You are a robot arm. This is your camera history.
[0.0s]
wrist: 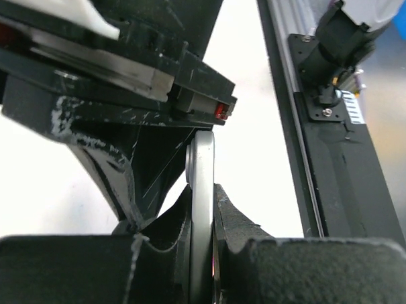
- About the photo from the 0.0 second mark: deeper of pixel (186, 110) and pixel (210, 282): Pixel (186, 110)
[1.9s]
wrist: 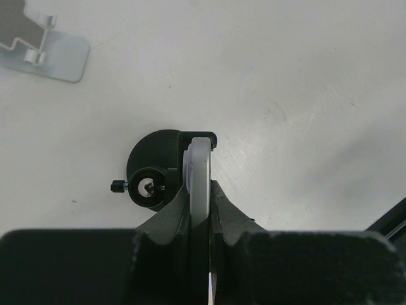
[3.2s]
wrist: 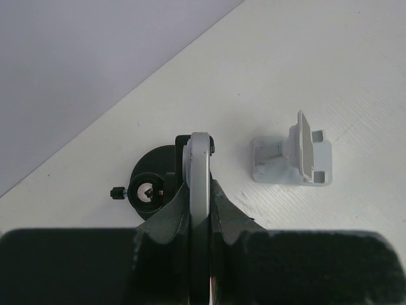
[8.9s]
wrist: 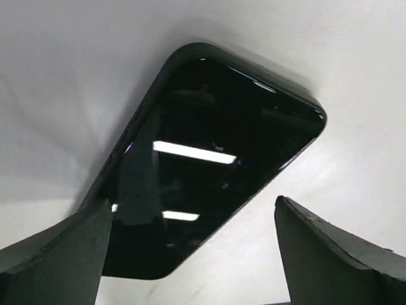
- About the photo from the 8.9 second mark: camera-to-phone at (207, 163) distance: 6 in
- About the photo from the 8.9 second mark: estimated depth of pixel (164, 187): 6 in
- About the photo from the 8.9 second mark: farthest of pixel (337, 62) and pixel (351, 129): Pixel (351, 129)
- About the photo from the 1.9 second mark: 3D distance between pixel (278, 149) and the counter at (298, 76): 5 in
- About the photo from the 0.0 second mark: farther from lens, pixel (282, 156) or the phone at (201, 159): Pixel (282, 156)
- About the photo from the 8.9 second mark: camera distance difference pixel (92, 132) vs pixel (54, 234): 1 in
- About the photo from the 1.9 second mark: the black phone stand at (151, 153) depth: 13 in
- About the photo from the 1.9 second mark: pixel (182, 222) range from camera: 3 in
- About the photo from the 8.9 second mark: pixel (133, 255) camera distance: 7 in
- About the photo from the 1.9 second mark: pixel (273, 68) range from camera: 15 in
